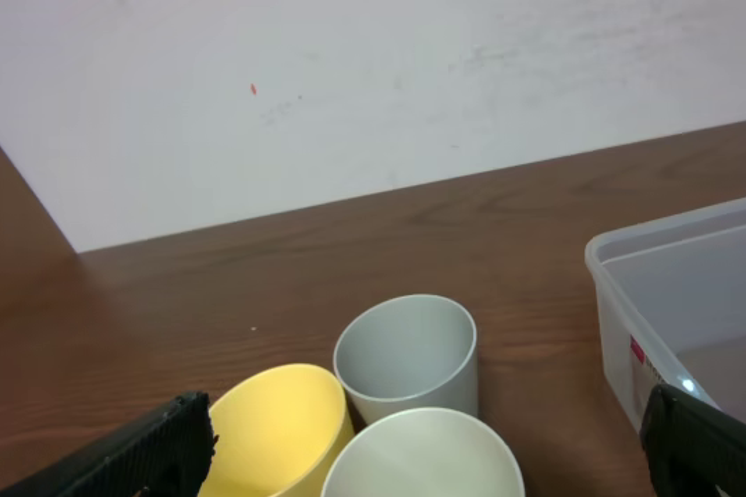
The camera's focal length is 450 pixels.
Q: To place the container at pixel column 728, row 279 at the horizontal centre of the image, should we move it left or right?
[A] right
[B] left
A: B
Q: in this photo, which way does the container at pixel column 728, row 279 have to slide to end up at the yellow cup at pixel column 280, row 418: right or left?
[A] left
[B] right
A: A
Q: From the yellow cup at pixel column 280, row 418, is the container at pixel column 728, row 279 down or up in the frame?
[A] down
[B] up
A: B
